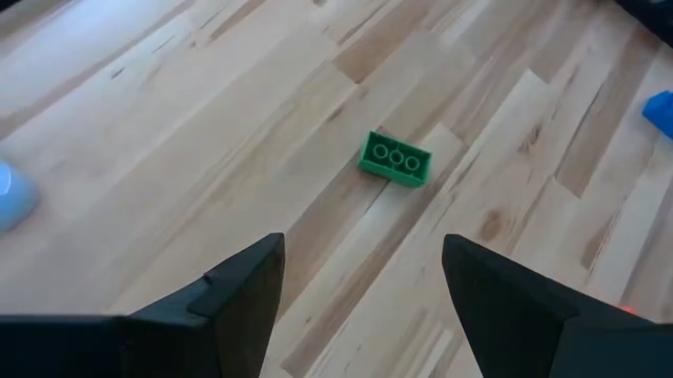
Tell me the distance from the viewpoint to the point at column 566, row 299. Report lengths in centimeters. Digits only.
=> 6.6
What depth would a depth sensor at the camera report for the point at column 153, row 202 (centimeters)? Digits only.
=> 28.8
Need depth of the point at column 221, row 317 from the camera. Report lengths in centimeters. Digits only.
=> 6.1
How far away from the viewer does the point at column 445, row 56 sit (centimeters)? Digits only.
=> 39.0
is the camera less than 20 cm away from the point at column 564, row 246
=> nope
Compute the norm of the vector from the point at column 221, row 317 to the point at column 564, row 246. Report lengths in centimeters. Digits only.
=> 39.6
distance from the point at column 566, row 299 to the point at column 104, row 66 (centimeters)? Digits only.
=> 37.8
